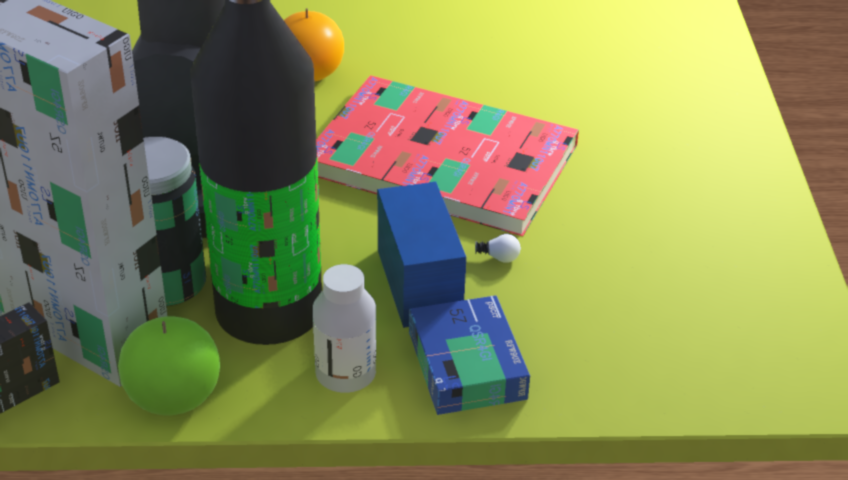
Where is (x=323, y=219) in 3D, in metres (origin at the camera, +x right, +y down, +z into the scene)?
(-0.089, -0.018, 1.258)

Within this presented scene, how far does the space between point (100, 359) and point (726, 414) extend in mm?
481

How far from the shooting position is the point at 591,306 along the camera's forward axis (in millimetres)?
1178

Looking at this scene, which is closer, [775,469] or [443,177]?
[443,177]

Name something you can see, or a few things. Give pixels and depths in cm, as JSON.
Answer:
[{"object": "box", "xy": [468, 355], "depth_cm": 109.3}, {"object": "block", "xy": [419, 247], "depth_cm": 112.7}]

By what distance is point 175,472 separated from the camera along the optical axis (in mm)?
2101

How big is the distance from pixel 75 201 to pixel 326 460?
269 mm

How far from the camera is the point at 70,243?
1.024m

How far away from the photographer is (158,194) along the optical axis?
1.093 m

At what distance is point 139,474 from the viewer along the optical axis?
209.7 cm

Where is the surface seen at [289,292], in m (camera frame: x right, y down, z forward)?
(-0.105, 0.041, 1.107)

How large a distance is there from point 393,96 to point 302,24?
114 millimetres

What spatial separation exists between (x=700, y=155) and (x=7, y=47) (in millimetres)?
672

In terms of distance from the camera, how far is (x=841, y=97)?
9.458 ft

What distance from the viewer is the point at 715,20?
60.07 inches

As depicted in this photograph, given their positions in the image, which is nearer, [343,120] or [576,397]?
[576,397]

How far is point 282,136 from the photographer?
1012mm

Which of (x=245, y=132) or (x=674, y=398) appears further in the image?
(x=674, y=398)
